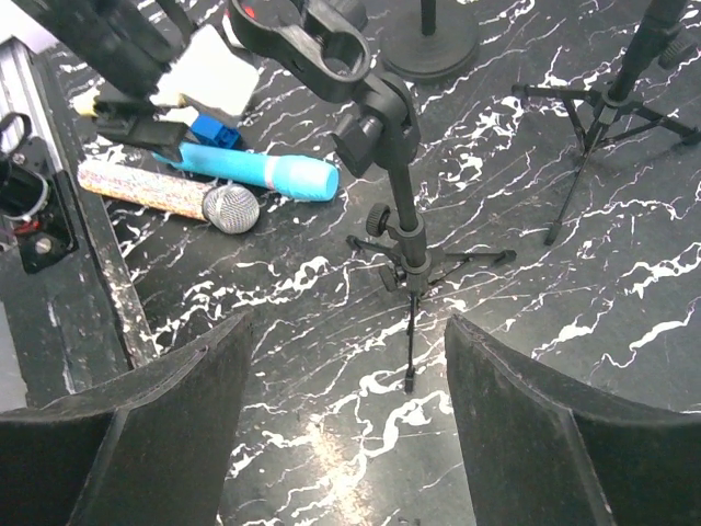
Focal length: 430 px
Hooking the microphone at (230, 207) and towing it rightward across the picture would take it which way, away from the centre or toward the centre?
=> Toward the centre
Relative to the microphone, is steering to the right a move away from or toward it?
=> Away from
